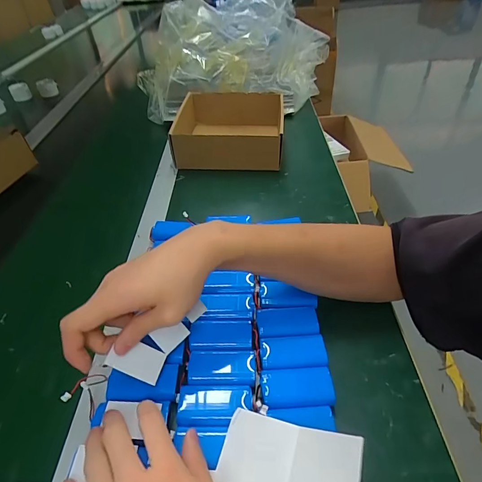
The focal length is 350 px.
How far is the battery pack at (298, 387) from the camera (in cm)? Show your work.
Edges: (261, 390), (333, 386)
Physical span ≈ 6.9 cm
Span in the image = √((333 - 261)² + (390 - 386)²) = 72 px
Distance from the camera = focal length · physical span / span in the image = 350 · 6.9 / 72 = 33.5 cm
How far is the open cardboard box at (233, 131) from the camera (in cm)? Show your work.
Edges: (168, 132), (283, 132)
Physical span ≈ 24.0 cm
Span in the image = 283 - 168 = 115 px
Distance from the camera = focal length · physical span / span in the image = 350 · 24.0 / 115 = 73.0 cm
